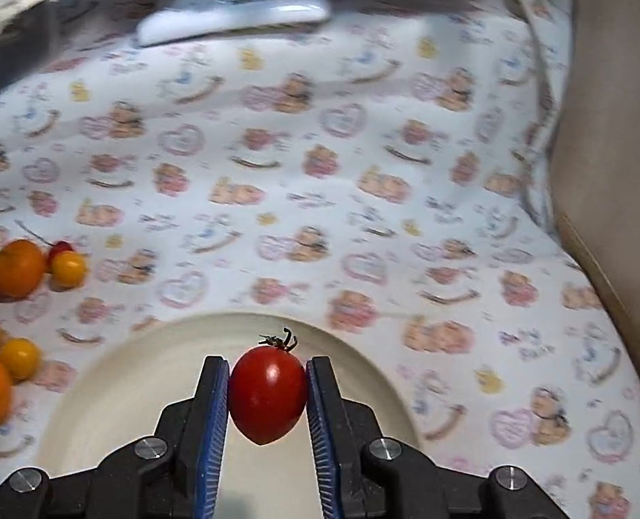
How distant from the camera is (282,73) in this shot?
280 millimetres

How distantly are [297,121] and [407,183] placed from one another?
0.113 meters

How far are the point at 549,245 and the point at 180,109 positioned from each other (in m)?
0.322

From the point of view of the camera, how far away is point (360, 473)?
0.247 feet

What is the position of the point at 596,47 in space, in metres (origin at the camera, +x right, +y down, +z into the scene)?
(0.221, -0.161, 0.241)

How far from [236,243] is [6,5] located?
240 mm

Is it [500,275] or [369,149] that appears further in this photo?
[369,149]

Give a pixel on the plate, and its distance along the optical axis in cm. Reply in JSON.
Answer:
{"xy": [145, 367], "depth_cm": 22.2}

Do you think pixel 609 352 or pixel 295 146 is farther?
pixel 295 146

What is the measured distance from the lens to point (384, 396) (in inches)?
7.81

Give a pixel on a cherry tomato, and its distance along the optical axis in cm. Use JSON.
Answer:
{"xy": [267, 392], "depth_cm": 10.9}

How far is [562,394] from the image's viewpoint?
0.728 ft

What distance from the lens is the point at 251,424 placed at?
109 millimetres

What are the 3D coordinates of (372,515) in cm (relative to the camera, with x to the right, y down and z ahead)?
(1.1, 4.6, 6.5)

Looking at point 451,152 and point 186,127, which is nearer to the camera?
point 186,127

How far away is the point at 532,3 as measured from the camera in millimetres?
259

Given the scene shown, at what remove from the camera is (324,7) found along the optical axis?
246 mm

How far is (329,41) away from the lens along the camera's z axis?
0.269 m

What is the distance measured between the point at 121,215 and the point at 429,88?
288 mm
